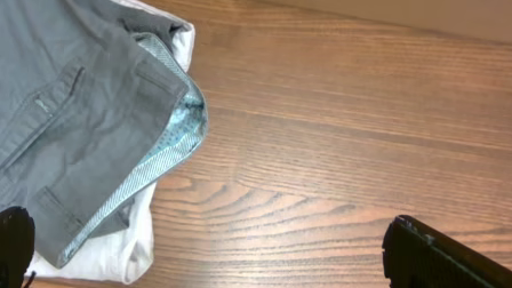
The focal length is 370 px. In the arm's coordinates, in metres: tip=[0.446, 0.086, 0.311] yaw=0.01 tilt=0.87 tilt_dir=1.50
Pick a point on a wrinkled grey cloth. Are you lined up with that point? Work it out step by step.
Wrinkled grey cloth: pixel (46, 114)
Where the gripper would land if lowered straight down: (179, 249)
Gap right in the picture: about -0.129 m
Gap up in the picture: about 0.110 m
Picture right, in the arm's axes = (cos(yaw), sin(yaw)) = (cos(0.01), sin(0.01)) = (1.000, 0.010)
Picture up, in the arm's axes = (-sin(yaw), cos(yaw)) = (-0.010, 1.000)
Move = gap right * picture right + gap up * picture up = -0.129 * (1.000, 0.010) + 0.110 * (-0.010, 1.000) = (-0.130, 0.109) m
Goal = tip + move = (0.446, 0.086) + (-0.130, 0.109) = (0.316, 0.195) m
Length of the move = sqrt((-0.130)^2 + 0.109^2) = 0.170 m
Lined up (within 0.02 m)? 0.170 >= 0.02, so no
